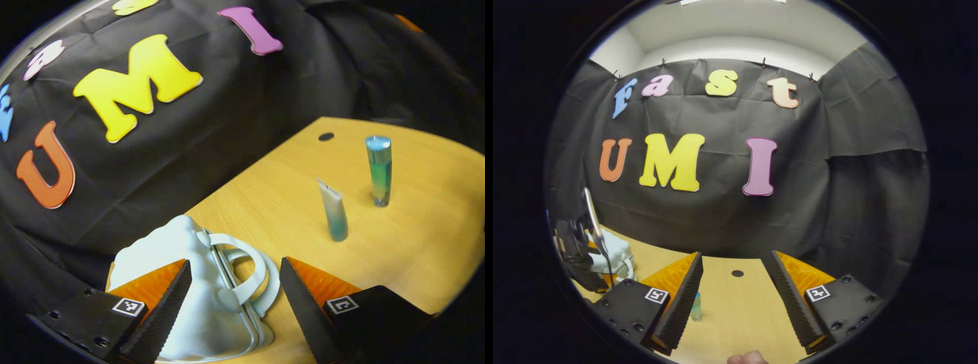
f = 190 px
What's the range from the camera to the little white suitcase at (193, 298)?
1. 0.147 m
2. 0.101 m
1
Depth-wise, which is further back, the small teal tube at (333, 209) or the point at (226, 186)?
1. the point at (226, 186)
2. the small teal tube at (333, 209)
1
The handle at (248, 269): less than 0.57 m from camera?
1. No
2. Yes
2
Is the point at (155, 155) or is the taller blue-green bottle at (379, 170) the farther one from the camera?
1. the taller blue-green bottle at (379, 170)
2. the point at (155, 155)
2
From where this photo was taken, how far away is the point at (171, 146)?
1. 0.526 m
2. 0.302 m
1
How far back is the point at (361, 184) relative to the point at (322, 249), as seen by the camera?
1. 0.109 m
2. 0.065 m
2
Estimate the camera's range to the point at (146, 300).
1. 0.120 m
2. 0.070 m
3. 0.206 m
4. 0.041 m
2
Judge whether the point at (289, 121) lies more than 0.3 m away from the camera.
1. Yes
2. No
1
